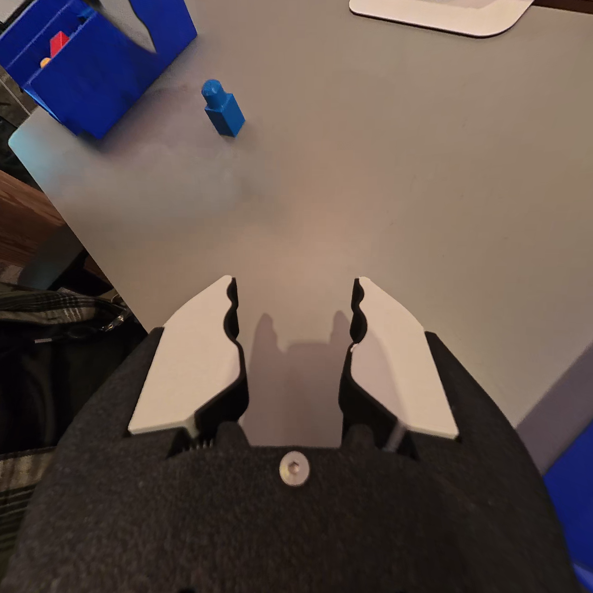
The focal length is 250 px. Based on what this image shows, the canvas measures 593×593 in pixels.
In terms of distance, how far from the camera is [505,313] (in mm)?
209

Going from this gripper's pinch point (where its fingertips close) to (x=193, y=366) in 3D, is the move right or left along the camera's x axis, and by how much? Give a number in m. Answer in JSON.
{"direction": "left", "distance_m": 0.031}

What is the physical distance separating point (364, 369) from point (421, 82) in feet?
1.235

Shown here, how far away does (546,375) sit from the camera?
7.49 inches

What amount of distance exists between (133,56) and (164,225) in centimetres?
31.1

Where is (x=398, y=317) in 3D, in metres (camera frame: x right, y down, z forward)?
(0.040, 0.008, 0.097)

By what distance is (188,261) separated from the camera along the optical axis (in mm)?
313

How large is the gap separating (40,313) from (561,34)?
685 mm

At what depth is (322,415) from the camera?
0.224 meters

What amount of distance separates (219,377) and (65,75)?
0.547 meters

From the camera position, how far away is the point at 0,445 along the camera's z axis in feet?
0.726

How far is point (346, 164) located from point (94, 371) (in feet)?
1.290

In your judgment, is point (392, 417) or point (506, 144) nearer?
point (392, 417)

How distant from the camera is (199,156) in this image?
1.188ft

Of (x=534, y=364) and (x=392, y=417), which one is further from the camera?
(x=534, y=364)

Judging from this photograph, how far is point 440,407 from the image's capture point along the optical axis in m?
0.065

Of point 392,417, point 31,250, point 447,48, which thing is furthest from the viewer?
point 31,250

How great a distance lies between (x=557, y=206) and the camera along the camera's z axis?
22.1 cm

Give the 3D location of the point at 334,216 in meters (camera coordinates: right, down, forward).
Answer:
(0.042, -0.090, 0.277)

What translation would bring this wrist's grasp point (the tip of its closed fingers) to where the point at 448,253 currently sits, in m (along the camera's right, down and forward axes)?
(0.144, -0.031, 0.091)

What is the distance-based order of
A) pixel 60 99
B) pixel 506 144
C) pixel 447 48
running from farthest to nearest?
pixel 60 99
pixel 447 48
pixel 506 144

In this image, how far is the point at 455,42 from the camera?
0.299 meters

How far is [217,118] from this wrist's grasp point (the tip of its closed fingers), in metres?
0.319

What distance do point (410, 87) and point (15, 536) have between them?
575mm

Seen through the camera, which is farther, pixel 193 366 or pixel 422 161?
pixel 422 161

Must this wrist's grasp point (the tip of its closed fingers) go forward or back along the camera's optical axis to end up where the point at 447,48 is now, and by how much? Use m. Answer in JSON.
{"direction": "forward", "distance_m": 0.156}

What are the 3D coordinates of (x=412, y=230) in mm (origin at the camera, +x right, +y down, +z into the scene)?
(116, -66, 250)
